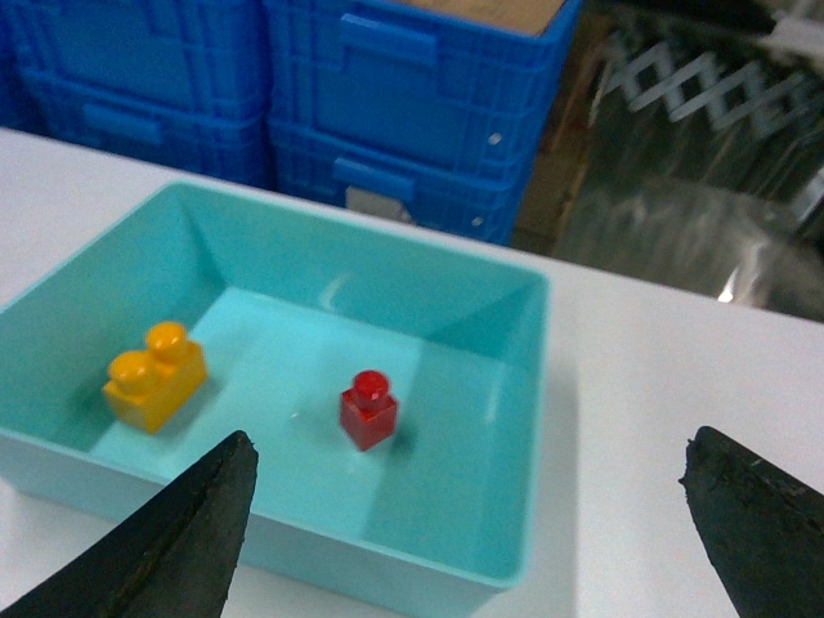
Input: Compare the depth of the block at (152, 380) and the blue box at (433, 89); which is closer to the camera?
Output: The block
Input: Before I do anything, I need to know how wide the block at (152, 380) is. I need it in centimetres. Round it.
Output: 7 cm
